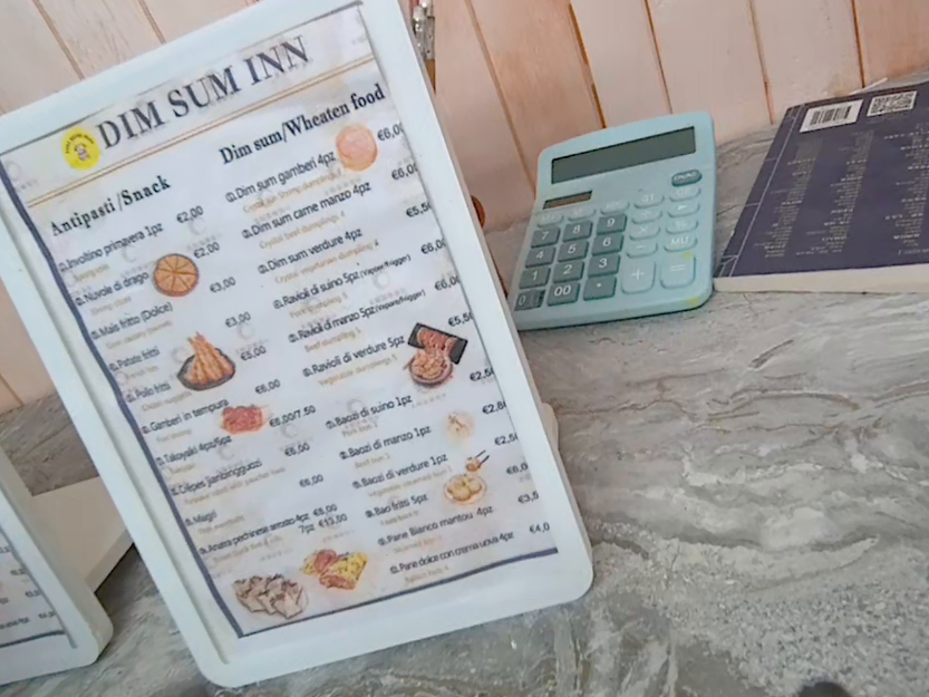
Tracing a straight line with your finger from the pale blue calculator toward the colourful Special Menu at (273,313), do you move left or right?
[A] left
[B] right
A

After a horizontal flip of the picture, would the colourful Special Menu sit further to the right or left than the pale blue calculator?
[A] left
[B] right
B

If the camera faces along -z, as in OpenGL, which would have the smaller z coordinate, the pale blue calculator or the colourful Special Menu?
[A] the colourful Special Menu
[B] the pale blue calculator
B

Suppose a radar at the camera lens pinged once. Would the echo off the pale blue calculator arrive before the echo off the colourful Special Menu?
[A] no
[B] yes
A

